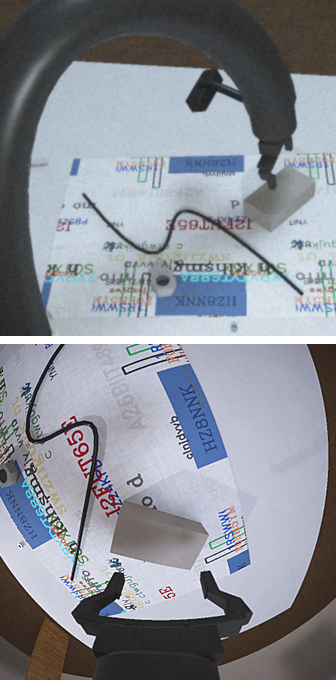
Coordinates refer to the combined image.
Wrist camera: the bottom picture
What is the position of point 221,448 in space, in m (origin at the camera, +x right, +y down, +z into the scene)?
(0.066, -0.078, 0.186)

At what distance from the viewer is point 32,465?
163 millimetres

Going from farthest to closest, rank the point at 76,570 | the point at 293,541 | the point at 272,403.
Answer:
the point at 293,541 > the point at 76,570 > the point at 272,403

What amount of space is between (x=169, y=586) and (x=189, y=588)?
0.04 meters

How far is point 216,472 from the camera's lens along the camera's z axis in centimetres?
19.8

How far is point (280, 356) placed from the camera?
0.431 ft

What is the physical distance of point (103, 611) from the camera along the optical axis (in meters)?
0.28

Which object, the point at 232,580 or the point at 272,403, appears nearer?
the point at 272,403

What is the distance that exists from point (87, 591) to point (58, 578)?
5.9cm

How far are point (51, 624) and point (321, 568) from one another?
3.40 m

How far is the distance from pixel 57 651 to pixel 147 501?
2.09 m

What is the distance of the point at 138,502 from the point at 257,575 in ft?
0.90

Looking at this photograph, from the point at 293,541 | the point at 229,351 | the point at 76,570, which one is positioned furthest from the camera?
the point at 293,541

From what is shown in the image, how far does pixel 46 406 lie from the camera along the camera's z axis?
0.451ft

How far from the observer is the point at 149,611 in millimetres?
291

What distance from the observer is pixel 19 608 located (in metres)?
1.14

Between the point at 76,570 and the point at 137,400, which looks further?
the point at 76,570

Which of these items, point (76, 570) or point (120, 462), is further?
point (76, 570)

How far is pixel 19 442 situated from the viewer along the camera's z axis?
0.481 ft

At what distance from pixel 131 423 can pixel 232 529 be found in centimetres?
19.8

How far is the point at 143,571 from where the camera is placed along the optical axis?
0.806 feet

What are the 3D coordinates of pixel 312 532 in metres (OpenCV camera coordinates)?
(0.326, 0.047, 0.272)

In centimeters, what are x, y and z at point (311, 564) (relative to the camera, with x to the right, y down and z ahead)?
(167.3, 62.7, 135.1)
